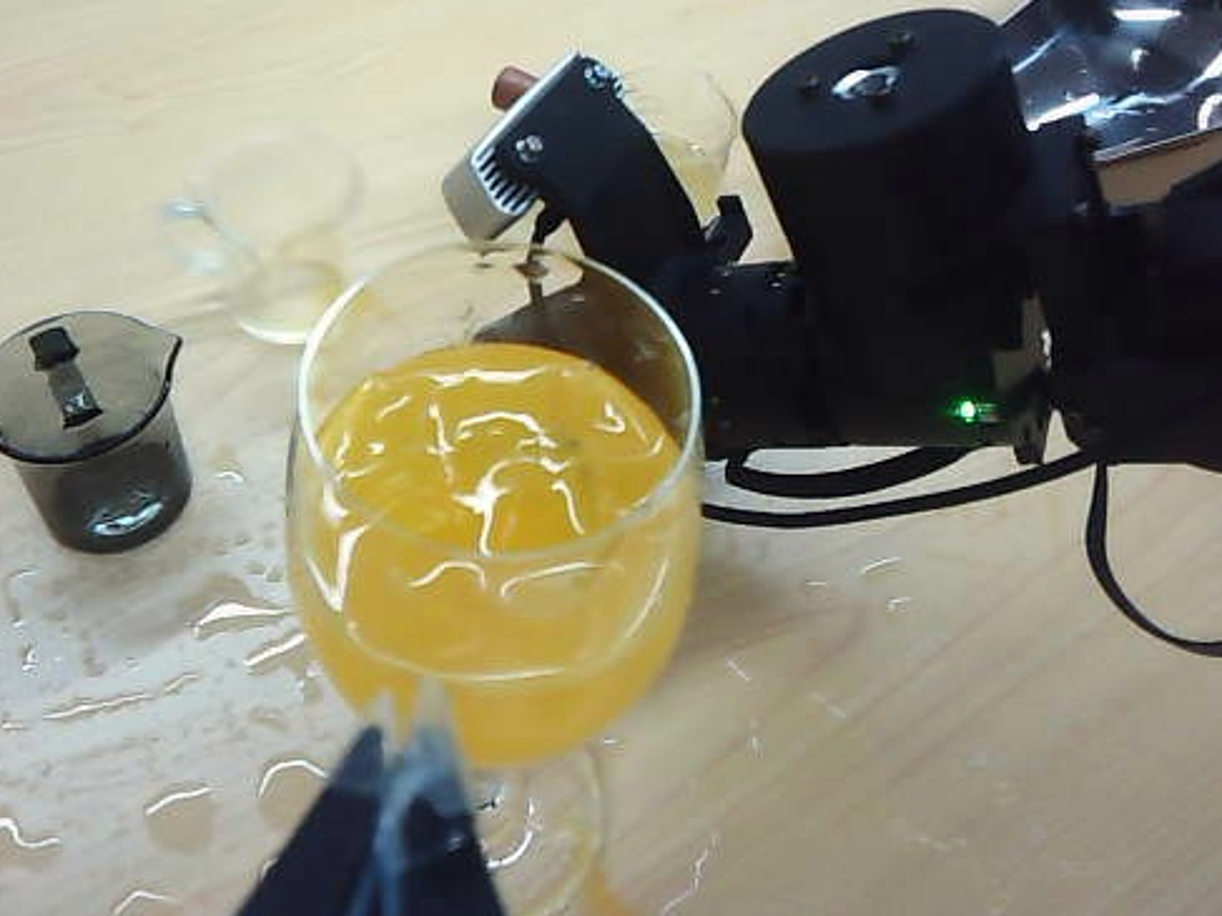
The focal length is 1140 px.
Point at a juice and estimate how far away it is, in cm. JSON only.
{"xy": [480, 555], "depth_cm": 18.6}
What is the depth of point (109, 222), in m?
0.48
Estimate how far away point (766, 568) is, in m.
0.39
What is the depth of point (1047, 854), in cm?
32.9
